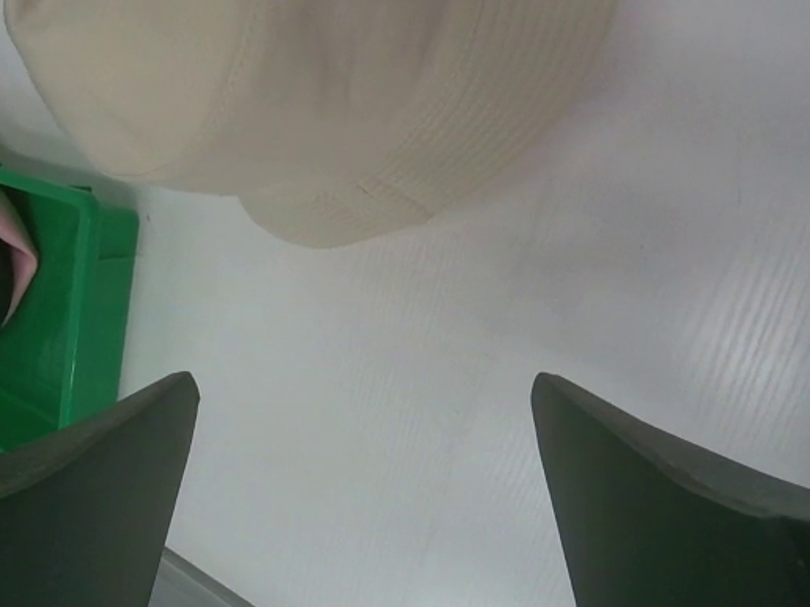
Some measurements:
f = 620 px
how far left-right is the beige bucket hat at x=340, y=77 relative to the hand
0.7 cm left
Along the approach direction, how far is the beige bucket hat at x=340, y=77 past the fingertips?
11.6 cm
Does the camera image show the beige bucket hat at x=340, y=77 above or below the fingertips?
above
